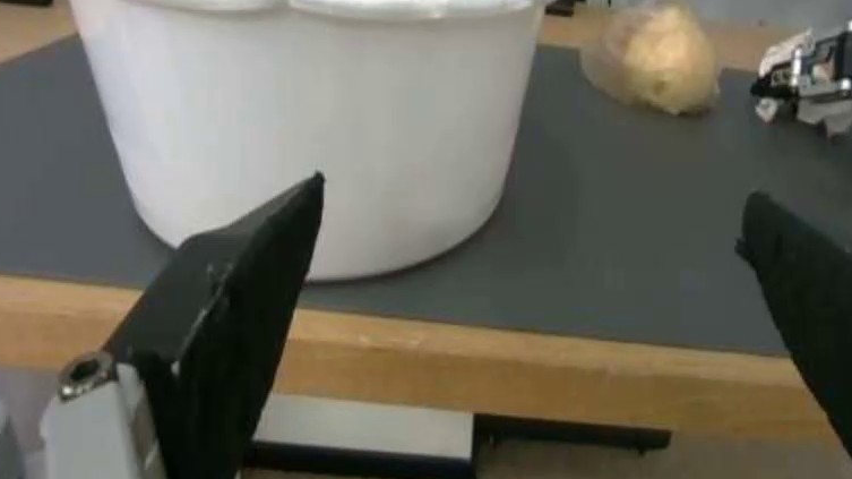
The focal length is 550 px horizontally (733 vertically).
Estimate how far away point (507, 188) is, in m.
0.314
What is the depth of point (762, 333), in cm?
23.7
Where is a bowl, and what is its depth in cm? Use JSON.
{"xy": [286, 82], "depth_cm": 18.3}
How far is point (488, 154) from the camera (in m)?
0.244
